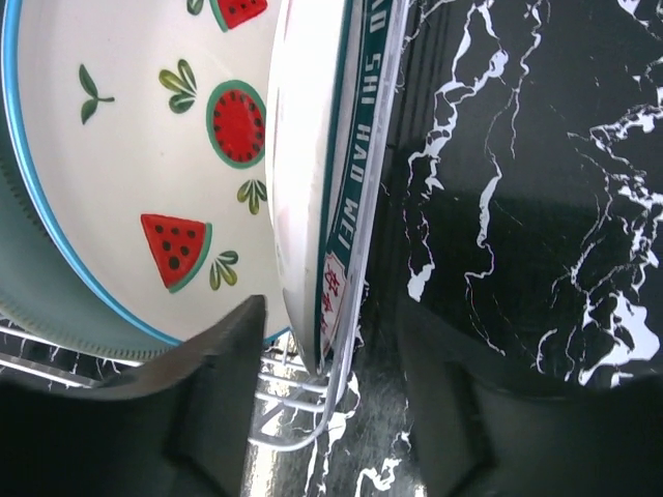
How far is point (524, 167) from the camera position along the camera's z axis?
0.265 metres

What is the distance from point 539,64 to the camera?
0.273 meters

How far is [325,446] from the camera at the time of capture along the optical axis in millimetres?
270

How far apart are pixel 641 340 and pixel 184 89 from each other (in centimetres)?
27.5

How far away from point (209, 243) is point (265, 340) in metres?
0.057

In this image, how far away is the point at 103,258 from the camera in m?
0.137

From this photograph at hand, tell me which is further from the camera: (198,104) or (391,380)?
(391,380)

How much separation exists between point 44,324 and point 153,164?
0.230ft

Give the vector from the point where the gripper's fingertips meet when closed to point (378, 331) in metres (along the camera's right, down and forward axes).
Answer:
(0.031, 0.034, 0.124)

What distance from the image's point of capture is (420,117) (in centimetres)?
29.0

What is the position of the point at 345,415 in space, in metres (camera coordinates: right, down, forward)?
(0.007, 0.108, 0.270)

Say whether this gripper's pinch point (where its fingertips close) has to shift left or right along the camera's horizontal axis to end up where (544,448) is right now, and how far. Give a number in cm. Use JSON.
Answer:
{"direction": "right", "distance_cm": 2.9}

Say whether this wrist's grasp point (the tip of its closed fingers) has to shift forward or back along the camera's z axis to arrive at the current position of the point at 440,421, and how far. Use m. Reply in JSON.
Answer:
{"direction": "back", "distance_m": 0.058}

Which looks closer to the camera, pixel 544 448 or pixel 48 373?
pixel 544 448

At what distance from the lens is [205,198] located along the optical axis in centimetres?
18.4

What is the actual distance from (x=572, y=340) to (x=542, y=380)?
201mm

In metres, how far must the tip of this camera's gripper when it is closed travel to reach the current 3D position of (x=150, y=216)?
0.080

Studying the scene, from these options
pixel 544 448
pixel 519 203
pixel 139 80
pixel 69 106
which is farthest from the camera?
pixel 519 203

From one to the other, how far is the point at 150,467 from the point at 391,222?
238 mm

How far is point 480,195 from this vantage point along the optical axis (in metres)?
0.270

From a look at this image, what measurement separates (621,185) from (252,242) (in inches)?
8.87

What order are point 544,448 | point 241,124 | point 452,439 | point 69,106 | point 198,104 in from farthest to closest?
point 241,124 → point 198,104 → point 69,106 → point 452,439 → point 544,448

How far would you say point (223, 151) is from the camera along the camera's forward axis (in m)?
0.190

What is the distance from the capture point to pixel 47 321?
0.140 metres

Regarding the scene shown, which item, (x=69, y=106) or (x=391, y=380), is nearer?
(x=69, y=106)

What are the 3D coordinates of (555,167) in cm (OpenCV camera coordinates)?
(14.2, -5.5, 26.0)

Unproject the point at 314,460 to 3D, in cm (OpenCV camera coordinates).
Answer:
(-1.4, 13.9, 27.0)
